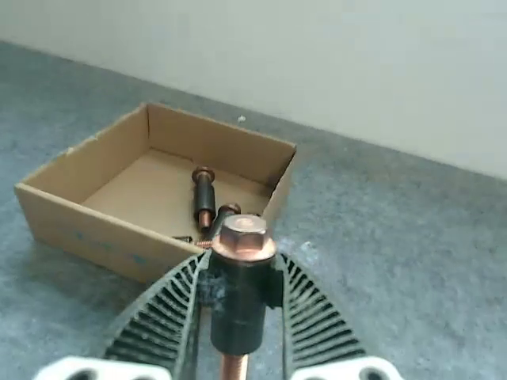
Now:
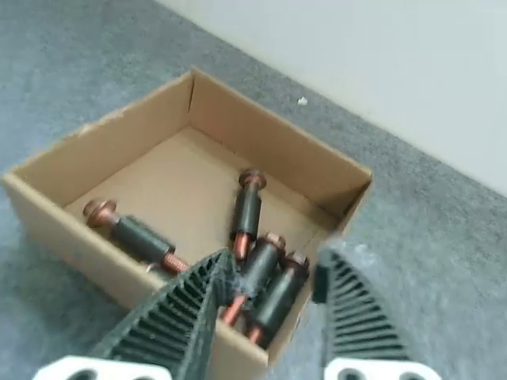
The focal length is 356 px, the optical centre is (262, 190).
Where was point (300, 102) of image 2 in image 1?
[240, 119]
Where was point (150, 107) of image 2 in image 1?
[117, 132]
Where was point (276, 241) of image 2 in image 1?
[233, 207]
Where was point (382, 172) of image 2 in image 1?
[315, 155]
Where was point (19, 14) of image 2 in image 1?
out of view
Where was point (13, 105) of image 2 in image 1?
[4, 158]
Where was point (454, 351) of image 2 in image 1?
[391, 263]
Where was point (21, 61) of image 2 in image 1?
[5, 128]
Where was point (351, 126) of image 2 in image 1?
[286, 129]
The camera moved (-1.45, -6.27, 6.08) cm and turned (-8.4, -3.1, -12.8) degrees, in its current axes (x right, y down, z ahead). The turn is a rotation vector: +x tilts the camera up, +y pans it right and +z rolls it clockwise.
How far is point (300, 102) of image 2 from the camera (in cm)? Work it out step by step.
Match in image 1: (240, 119)
Lens distortion: small
With the camera's turn undone = (240, 119) rotated by (8.4, 3.1, 12.8) degrees = (282, 62)
Parallax in y = 62 - 102 = -40 px
Pixels from centre = 62 - 190 = -128 px
Depth = (focal length · move down - pixels from centre · move ahead) / parallax = (356 · (-6.27) - (-128) · 6.08) / (-40) = (-2232.12 - (-778.24)) / (-40) = -1453.88 / (-40) = 36.3 cm
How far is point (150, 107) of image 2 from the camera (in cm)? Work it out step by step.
Match in image 1: (117, 132)
Lens distortion: small
With the camera's turn undone = (117, 132) rotated by (8.4, 3.1, 12.8) degrees = (156, 49)
Parallax in y = 49 - 107 = -58 px
Pixels from centre = 49 - 190 = -141 px
Depth = (focal length · move down - pixels from centre · move ahead) / parallax = (356 · (-6.27) - (-141) · 6.08) / (-58) = (-2232.12 - (-857.28)) / (-58) = -1374.84 / (-58) = 23.7 cm
